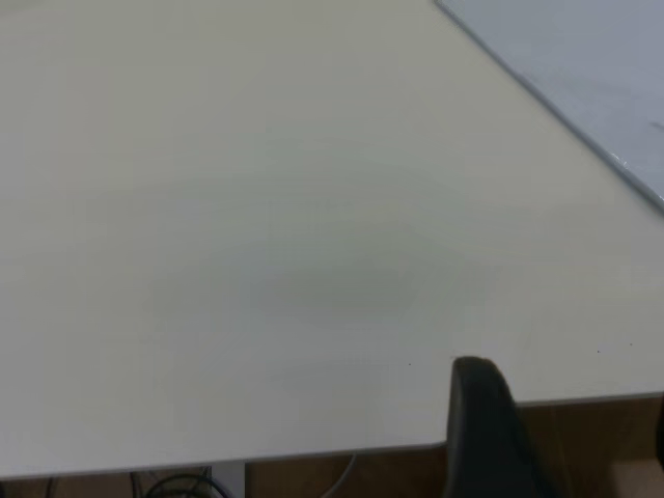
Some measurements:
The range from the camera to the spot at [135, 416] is 0.463 m.
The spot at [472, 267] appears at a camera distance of 0.508 m.
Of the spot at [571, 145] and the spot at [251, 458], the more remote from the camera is the spot at [571, 145].
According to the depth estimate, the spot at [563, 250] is 0.513 m from the camera.
